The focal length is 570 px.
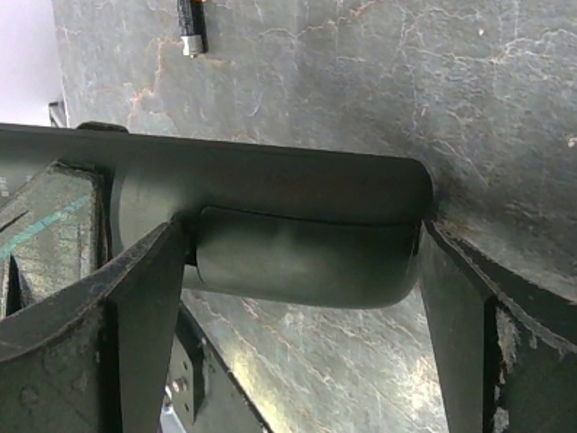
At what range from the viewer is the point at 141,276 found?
0.111m

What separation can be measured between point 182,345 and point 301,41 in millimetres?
241

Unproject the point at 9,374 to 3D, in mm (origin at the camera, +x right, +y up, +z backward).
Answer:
(-30, -17, -64)

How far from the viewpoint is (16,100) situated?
1.983 feet

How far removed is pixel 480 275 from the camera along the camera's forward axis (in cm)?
10.5

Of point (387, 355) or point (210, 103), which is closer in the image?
point (387, 355)

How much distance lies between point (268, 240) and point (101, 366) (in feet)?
0.206

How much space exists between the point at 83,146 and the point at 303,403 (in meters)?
0.167

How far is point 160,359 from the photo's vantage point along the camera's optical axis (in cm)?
12.7

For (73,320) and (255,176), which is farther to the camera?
(255,176)

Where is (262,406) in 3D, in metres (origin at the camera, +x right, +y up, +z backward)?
(-0.014, -0.101, -0.314)

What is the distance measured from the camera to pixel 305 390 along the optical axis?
26.3 centimetres

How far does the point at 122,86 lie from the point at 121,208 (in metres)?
0.264

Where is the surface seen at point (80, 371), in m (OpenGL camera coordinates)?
(-0.029, -0.022, -0.083)

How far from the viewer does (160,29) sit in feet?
0.995

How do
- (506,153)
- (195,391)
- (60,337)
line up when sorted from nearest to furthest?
(60,337), (506,153), (195,391)

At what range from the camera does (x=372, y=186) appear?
0.146 metres

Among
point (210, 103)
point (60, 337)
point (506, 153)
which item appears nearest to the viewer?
point (60, 337)

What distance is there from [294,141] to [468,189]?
3.33 inches

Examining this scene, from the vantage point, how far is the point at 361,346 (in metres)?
0.213

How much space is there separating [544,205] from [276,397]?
0.199 metres

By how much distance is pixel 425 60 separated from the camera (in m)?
0.148

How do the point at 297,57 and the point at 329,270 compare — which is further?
the point at 297,57
